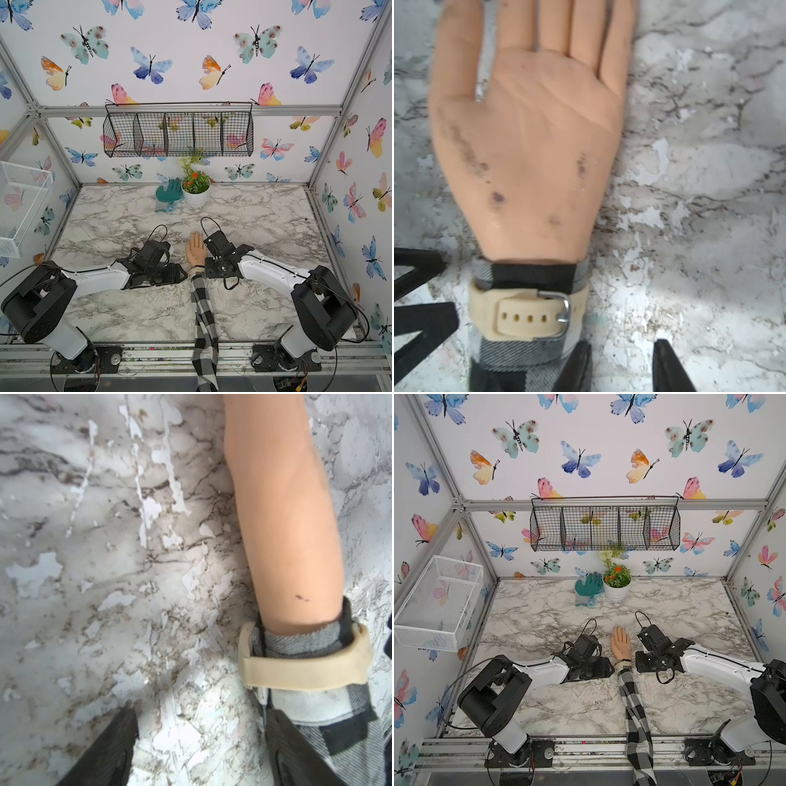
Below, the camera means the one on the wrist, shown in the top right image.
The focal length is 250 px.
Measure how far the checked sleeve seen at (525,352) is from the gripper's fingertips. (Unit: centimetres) About 4.3 centimetres.
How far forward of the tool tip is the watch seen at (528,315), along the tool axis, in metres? About 0.015 metres.
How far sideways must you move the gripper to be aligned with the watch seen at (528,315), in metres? Left 0.039 metres.
